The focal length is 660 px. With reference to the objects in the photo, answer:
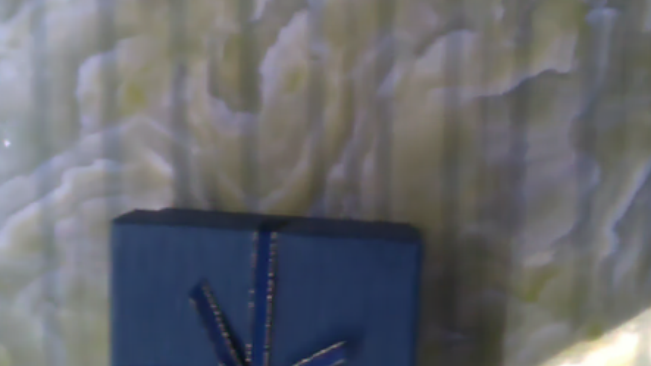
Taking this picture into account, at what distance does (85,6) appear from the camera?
39.3 cm

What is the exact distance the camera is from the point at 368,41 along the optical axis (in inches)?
15.10

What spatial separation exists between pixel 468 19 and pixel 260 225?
0.168m

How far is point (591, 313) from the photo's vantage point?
15.21 inches

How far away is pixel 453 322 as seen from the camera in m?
0.393

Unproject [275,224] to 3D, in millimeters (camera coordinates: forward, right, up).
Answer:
(345, -26, -21)

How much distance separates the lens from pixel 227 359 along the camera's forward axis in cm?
32.7

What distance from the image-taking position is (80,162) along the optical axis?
401 millimetres

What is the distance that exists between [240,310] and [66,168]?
15.0cm

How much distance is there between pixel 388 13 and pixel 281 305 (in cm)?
17.6

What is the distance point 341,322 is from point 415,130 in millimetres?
126

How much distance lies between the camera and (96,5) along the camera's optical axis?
0.393 metres

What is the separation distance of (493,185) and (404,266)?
9.9 centimetres

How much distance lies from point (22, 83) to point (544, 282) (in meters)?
0.325

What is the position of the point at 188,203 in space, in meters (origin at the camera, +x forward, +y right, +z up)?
(0.398, -0.080, -0.012)

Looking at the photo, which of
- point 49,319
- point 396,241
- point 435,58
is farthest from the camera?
point 49,319

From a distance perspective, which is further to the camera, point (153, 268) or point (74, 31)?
point (74, 31)

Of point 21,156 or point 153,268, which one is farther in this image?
point 21,156

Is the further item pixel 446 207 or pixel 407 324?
pixel 446 207

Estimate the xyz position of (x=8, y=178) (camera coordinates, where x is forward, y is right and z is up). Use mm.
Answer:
(405, -183, 2)

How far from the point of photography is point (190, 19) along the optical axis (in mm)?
390

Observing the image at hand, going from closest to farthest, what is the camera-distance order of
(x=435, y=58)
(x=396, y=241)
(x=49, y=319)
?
(x=396, y=241) → (x=435, y=58) → (x=49, y=319)

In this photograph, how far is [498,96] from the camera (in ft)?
1.248
